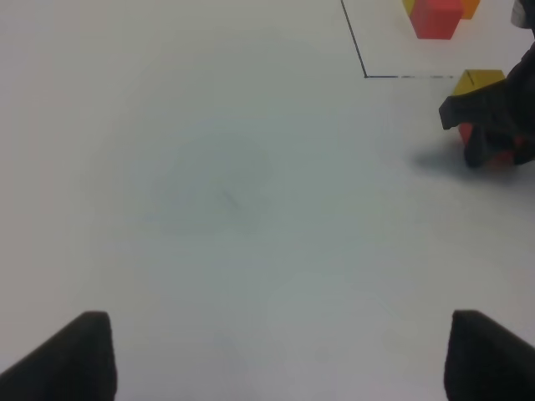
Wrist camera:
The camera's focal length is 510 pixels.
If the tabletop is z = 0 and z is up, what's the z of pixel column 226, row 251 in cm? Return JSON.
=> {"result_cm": 0.0}
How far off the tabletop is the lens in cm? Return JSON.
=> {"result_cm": 34.6}
